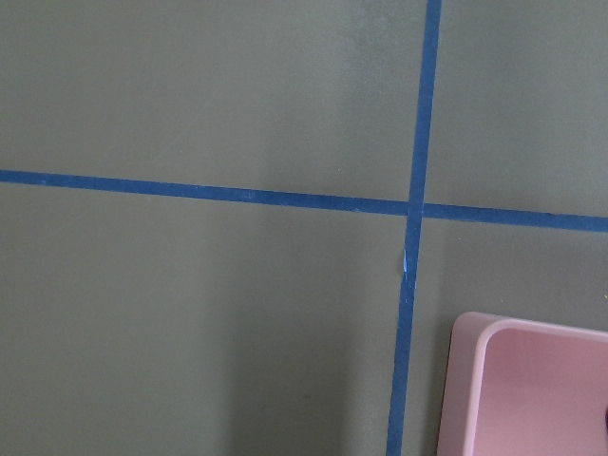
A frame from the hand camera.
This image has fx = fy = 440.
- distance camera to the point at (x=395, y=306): 12 inches.
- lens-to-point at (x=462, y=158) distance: 12 inches.
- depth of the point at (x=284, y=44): 13 inches.
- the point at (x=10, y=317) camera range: 14 inches.
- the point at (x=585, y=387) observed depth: 11 inches.
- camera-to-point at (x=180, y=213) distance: 13 inches.
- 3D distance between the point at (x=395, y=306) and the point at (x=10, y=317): 12 inches.
